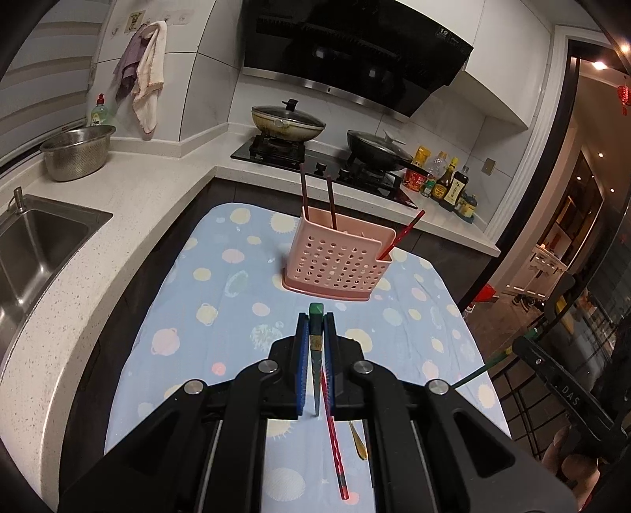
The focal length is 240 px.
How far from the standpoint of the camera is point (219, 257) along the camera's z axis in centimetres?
44.8

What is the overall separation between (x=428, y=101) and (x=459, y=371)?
4.397ft

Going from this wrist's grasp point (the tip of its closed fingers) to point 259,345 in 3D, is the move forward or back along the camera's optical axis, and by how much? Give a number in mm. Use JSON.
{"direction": "forward", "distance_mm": 202}

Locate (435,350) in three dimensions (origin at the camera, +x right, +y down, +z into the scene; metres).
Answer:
(0.246, 0.194, 0.428)

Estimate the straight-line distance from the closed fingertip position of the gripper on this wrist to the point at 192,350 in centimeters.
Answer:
24.7

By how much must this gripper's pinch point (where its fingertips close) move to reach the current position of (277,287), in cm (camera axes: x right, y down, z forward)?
(-6.9, 2.4, 30.8)

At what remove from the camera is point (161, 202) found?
1.432 ft

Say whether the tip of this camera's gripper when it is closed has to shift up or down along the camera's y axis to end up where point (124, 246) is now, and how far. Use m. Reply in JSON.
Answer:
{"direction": "up", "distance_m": 0.051}

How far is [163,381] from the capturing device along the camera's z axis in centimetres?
23.3

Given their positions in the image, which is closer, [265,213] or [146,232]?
[146,232]

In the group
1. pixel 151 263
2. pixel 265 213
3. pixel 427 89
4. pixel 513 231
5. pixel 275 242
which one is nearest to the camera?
pixel 151 263

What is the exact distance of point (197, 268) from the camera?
405mm

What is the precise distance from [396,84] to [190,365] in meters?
1.267

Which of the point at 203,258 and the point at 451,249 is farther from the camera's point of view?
the point at 451,249

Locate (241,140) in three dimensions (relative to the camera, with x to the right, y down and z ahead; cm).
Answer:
(-35.1, -54.5, 101.4)

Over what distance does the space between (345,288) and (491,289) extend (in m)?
1.479

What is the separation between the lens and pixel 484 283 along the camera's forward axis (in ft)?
3.726

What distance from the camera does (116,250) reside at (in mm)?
293

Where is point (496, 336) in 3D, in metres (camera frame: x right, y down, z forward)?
(1.732, 0.765, 1.749)

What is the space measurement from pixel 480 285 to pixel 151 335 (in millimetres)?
1447

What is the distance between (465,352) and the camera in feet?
1.463

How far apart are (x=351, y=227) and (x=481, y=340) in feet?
6.425

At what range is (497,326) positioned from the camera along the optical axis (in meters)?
1.862

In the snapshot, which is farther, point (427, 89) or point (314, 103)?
point (314, 103)

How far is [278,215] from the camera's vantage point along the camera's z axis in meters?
0.612

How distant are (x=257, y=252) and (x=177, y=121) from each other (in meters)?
0.522

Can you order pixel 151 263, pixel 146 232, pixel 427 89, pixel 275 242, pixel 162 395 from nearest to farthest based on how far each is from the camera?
1. pixel 162 395
2. pixel 146 232
3. pixel 151 263
4. pixel 275 242
5. pixel 427 89
